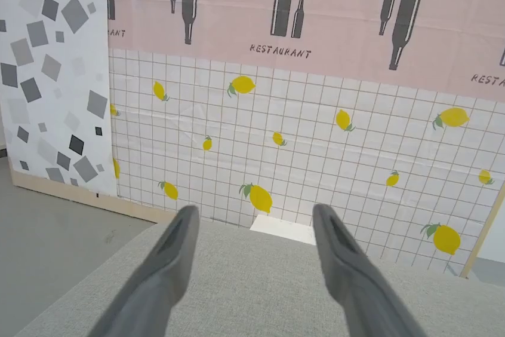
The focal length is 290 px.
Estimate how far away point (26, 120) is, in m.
1.033
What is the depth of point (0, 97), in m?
1.012
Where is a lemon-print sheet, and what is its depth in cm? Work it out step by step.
Position in the image: (273, 142)
Edges: (112, 123), (497, 191)
Size in pixels = √((497 - 112)² + (191 - 123)²) = 391 px
Real size ≈ 120.2 cm
Depth = focal length × real size / size in pixels = 290 × 120.2 / 391 = 89.2 cm
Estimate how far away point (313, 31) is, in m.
0.753
